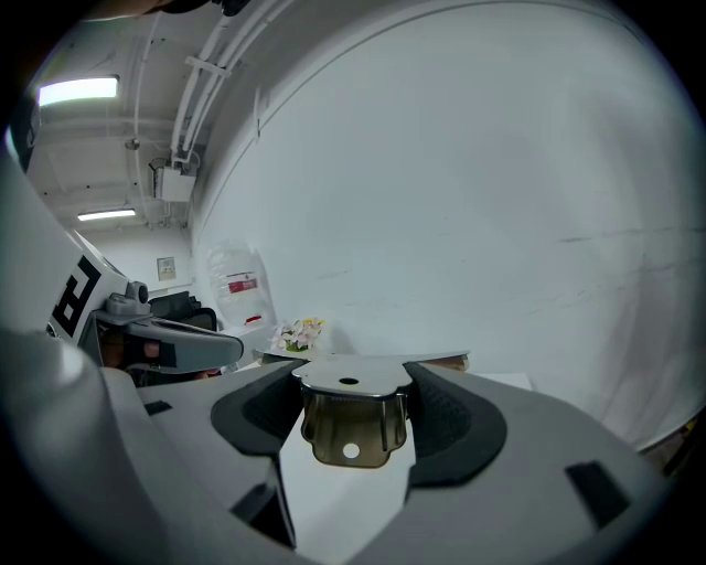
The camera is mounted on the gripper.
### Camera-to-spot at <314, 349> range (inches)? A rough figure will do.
Depth: 22 in.

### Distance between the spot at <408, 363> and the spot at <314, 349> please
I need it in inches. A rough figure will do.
Around 20 in.

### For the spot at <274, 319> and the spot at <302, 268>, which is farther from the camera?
Probably the spot at <274, 319>.

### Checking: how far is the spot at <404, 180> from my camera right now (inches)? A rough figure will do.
It's about 17 in away.

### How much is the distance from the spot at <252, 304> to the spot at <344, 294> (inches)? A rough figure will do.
25 in or so.

